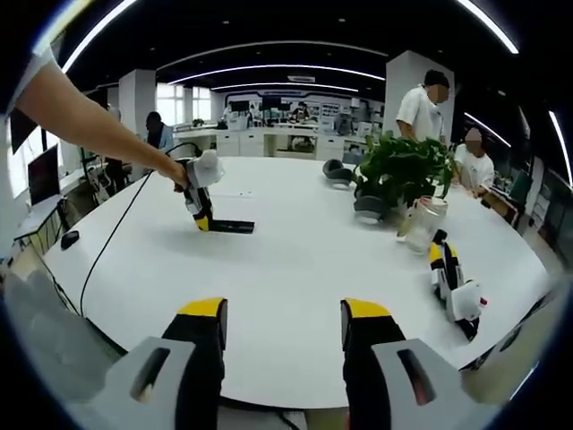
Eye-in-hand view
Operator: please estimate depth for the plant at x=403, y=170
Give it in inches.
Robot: Around 18.0 inches
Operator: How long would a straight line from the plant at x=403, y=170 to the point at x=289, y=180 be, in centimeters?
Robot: Around 45.4 centimeters
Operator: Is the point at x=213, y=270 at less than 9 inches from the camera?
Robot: Nope
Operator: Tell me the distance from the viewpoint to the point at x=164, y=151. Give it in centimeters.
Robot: Around 164.2 centimeters
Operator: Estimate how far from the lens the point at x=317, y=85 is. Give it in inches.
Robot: Around 129.2 inches
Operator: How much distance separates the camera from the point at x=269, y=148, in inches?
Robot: Around 95.7 inches
